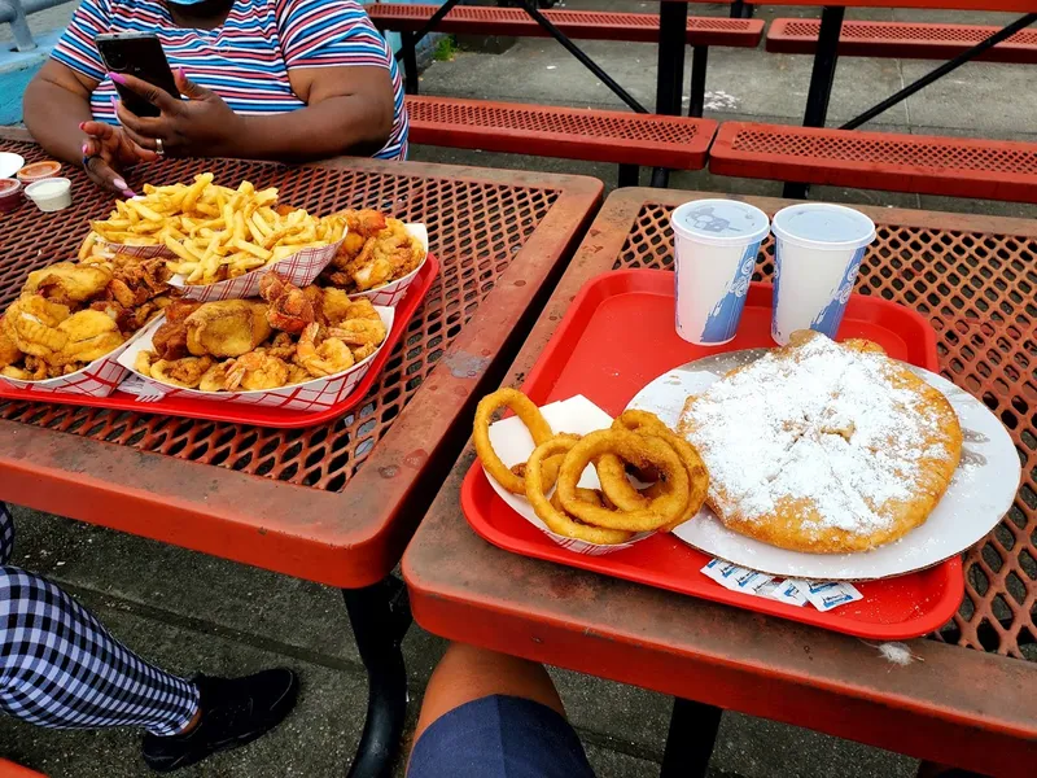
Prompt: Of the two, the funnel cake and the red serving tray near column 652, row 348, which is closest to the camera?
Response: The funnel cake.

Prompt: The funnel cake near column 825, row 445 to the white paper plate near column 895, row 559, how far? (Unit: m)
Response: 0.099 m.

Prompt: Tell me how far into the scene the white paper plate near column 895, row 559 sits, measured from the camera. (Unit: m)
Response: 0.634 m.

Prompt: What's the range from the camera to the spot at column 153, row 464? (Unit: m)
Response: 0.762 m.

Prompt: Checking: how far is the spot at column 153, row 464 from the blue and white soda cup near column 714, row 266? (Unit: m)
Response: 0.502 m.

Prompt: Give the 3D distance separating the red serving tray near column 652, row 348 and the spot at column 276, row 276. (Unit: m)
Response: 0.349 m.

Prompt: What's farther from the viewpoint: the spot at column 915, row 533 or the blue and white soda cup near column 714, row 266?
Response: The blue and white soda cup near column 714, row 266.

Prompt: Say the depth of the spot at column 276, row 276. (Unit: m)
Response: 0.838 m.

